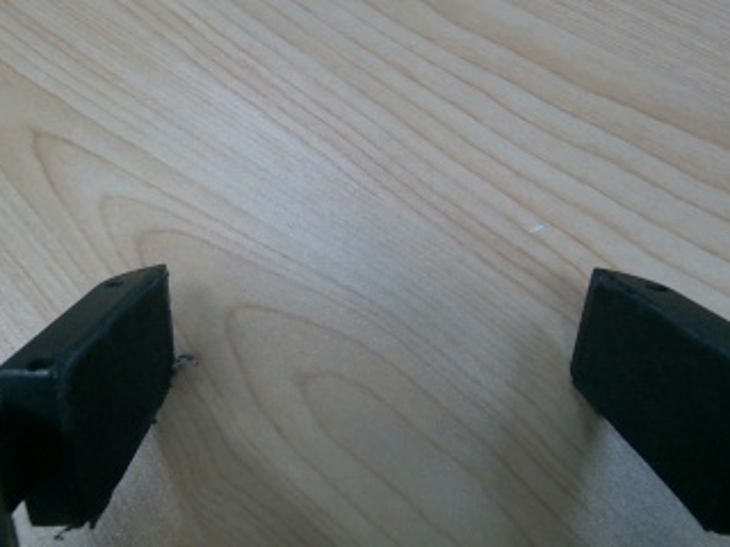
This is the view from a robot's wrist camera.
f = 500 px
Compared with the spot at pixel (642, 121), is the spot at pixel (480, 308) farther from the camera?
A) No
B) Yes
A)
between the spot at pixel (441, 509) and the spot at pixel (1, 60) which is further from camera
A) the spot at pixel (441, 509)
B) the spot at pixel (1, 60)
B)
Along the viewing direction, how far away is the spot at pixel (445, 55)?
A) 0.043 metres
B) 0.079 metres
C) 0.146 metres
C)
